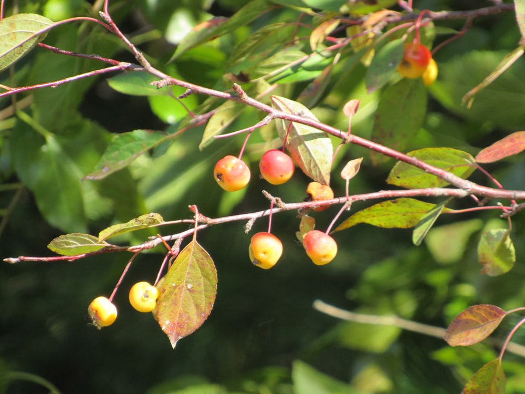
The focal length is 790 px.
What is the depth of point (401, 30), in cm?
34.8
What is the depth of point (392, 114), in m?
0.366
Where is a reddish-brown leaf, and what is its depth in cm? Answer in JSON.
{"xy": [473, 324], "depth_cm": 28.9}
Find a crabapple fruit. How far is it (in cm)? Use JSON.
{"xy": [265, 250], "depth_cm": 27.8}
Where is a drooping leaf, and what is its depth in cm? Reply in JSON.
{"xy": [390, 214], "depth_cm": 30.0}
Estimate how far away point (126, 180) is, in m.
0.383
